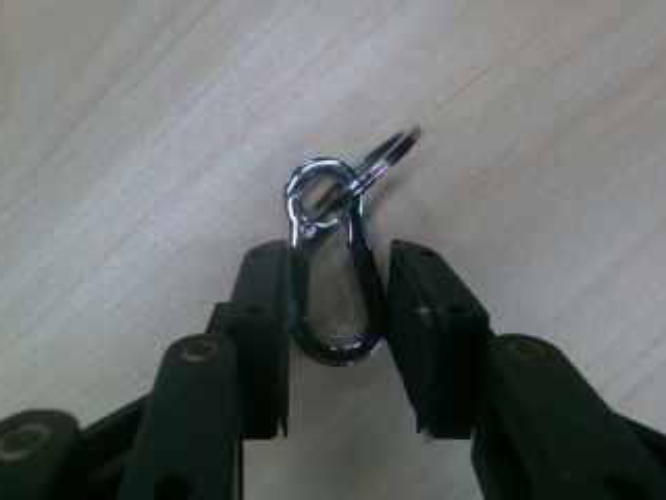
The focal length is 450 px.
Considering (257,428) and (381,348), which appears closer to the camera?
(257,428)

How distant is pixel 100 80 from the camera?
10.3cm

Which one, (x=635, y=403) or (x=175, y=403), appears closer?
(x=175, y=403)

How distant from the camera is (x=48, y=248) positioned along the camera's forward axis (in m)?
0.10

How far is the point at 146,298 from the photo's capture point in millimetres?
108

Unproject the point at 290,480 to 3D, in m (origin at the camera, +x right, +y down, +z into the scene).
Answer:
(-0.011, 0.059, 0.115)

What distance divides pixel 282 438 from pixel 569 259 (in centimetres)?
8.5

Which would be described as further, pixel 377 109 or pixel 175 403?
pixel 377 109

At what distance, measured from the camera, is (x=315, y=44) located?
0.11 metres

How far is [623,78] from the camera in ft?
0.38

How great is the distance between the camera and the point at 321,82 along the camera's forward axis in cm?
10.9

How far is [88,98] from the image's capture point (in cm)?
10.3

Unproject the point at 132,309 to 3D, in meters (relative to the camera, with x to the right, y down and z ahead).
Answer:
(-0.050, 0.015, 0.107)

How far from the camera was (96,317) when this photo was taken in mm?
107

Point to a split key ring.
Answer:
[379, 159]

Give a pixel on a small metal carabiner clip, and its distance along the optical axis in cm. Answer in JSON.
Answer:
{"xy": [329, 263], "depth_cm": 10.8}

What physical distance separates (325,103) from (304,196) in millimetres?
23

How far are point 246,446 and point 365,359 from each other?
38 mm
